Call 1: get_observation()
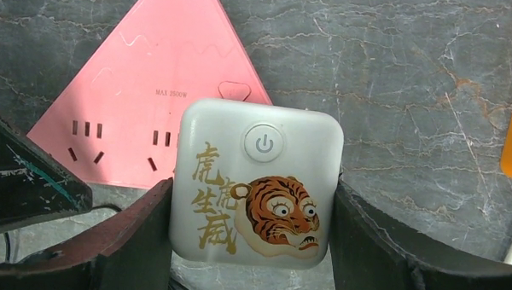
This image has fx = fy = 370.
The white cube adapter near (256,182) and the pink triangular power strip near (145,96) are 0.086 m apart.
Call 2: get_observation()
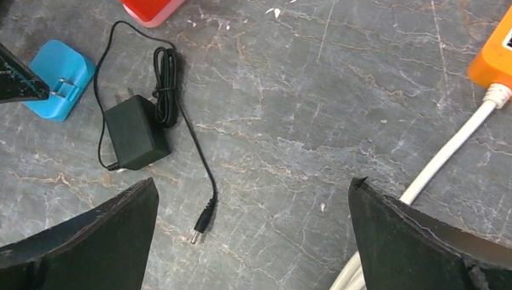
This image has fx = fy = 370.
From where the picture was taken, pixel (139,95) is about 0.290 m away.
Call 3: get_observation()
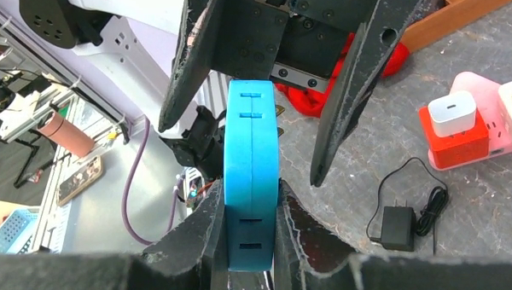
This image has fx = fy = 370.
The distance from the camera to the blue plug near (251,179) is 0.110 m.
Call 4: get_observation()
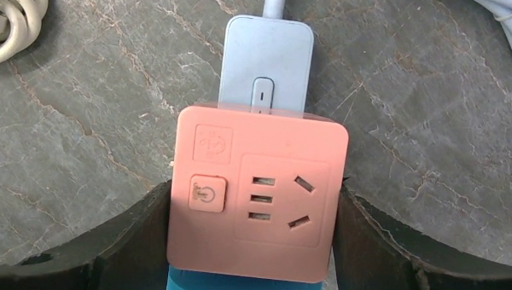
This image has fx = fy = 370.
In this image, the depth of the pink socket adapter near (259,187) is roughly 0.128 m.
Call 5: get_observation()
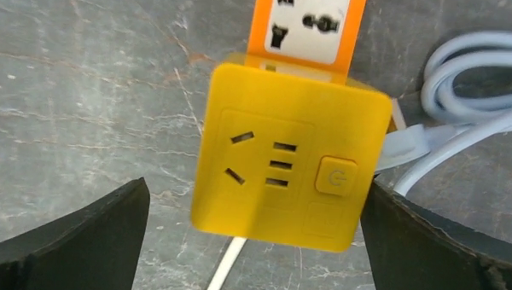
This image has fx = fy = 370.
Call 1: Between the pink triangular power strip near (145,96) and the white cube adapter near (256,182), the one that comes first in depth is the white cube adapter.
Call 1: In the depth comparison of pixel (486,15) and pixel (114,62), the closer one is pixel (114,62).
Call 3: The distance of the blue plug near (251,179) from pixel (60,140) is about 0.973 m.
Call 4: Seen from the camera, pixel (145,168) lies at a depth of 0.221 m.
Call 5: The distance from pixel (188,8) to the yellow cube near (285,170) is 0.117 m.
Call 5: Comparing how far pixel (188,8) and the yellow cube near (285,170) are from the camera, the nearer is the yellow cube near (285,170).
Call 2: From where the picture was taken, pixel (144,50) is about 0.325 m away.
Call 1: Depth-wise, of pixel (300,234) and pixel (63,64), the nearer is pixel (300,234).
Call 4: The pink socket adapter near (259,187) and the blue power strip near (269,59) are 0.079 m apart.
